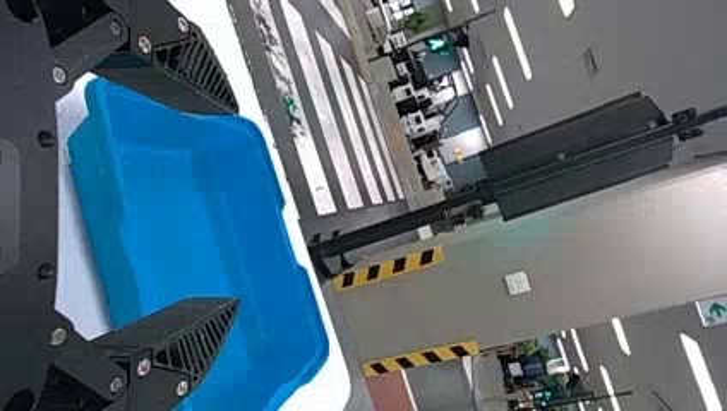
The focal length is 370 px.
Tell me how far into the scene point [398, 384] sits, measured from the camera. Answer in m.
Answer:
2.73
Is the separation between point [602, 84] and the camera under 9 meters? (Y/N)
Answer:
Y
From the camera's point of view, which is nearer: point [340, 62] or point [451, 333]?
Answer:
point [451, 333]
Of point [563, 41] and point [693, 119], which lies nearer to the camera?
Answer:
point [693, 119]
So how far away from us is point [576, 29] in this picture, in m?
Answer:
3.97
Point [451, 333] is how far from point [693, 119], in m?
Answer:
1.69
